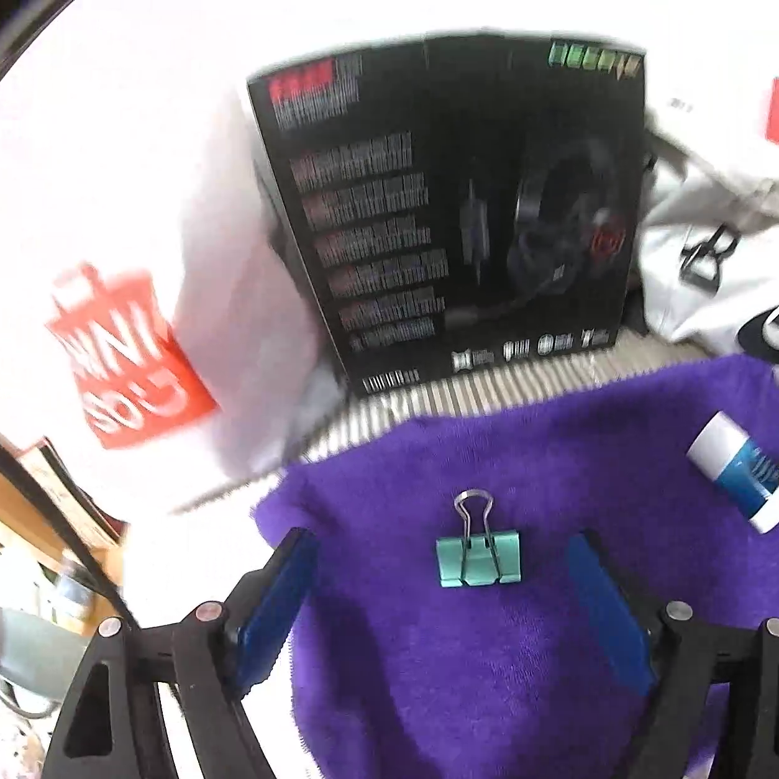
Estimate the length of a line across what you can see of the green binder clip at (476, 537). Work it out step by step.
Real size ≈ 3.9 cm
Opposite edges: (438, 539), (518, 535)
Size in the image = √((518 - 438)² + (539 - 535)²) = 80 px
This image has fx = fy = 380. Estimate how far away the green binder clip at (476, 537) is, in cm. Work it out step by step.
Depth = focal length × real size / size in the image = 380 × 3.9 / 80 = 18.5 cm
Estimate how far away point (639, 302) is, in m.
0.293
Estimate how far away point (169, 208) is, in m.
0.107
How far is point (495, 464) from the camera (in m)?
0.218
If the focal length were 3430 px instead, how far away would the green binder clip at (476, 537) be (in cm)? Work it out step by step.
Depth = focal length × real size / size in the image = 3430 × 3.9 / 80 = 167.2 cm
